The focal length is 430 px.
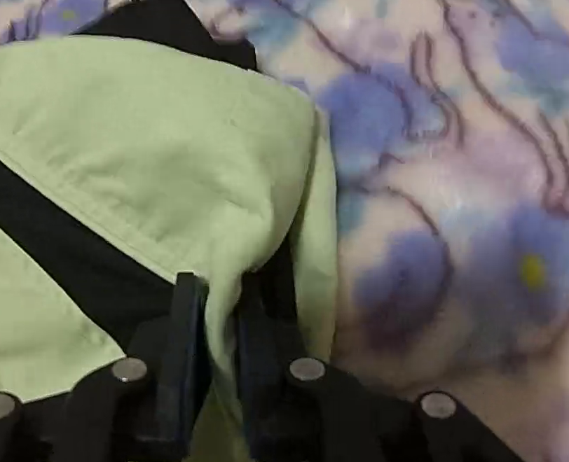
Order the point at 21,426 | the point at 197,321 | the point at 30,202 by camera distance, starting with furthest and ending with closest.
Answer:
the point at 30,202
the point at 197,321
the point at 21,426

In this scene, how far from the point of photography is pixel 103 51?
123 mm

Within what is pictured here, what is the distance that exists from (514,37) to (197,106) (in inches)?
4.90

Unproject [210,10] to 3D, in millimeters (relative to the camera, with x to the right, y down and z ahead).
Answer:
(-32, -102, 177)

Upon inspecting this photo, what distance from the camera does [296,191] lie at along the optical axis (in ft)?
0.38

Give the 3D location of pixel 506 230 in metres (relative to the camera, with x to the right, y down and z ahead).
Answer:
(0.066, 0.002, 0.116)

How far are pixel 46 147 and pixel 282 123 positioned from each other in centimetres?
7.9

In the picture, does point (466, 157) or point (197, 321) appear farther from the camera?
point (466, 157)

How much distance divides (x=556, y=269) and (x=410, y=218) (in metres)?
0.05

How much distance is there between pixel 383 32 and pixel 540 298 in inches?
4.37

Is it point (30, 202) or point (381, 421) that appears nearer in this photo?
point (381, 421)

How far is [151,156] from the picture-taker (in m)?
0.11

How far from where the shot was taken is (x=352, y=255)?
0.415 feet

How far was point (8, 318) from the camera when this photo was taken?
0.11m

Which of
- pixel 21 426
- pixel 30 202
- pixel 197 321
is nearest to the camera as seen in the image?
pixel 21 426

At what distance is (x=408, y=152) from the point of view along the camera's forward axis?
13.3cm

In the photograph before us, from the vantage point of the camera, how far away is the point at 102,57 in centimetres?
12.2

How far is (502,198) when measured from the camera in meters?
0.12

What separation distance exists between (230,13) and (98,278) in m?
0.13

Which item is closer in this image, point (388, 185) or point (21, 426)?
point (21, 426)

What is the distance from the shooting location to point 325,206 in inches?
4.98

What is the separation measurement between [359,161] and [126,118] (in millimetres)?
74

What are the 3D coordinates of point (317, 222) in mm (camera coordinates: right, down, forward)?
(9, -2, 124)
